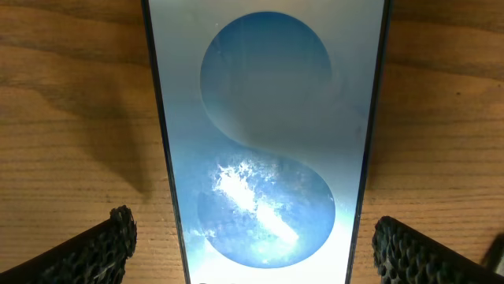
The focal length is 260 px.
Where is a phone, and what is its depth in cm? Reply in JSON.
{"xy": [266, 65], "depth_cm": 8.4}
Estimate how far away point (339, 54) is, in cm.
8.3
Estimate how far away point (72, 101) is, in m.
0.096
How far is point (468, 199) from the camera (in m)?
0.110
